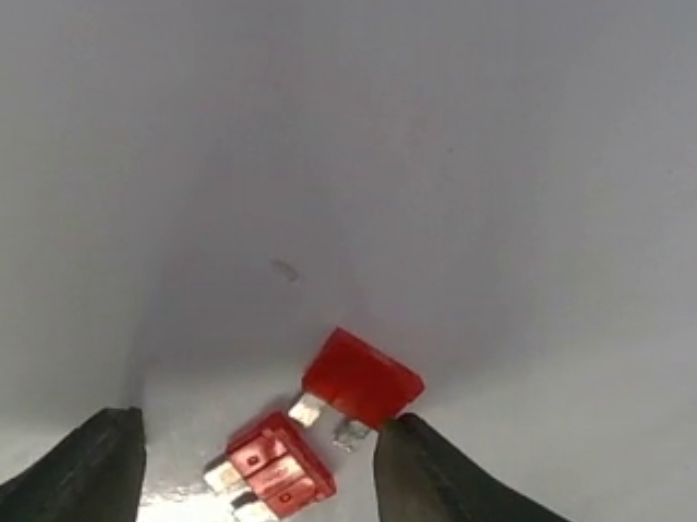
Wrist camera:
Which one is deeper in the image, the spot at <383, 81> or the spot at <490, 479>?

the spot at <383, 81>

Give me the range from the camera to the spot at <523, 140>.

approx. 14.7 cm

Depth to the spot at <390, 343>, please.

approx. 15.3 cm

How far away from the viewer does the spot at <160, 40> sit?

approx. 13.1 cm

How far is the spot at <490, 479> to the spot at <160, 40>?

approx. 8.0 cm

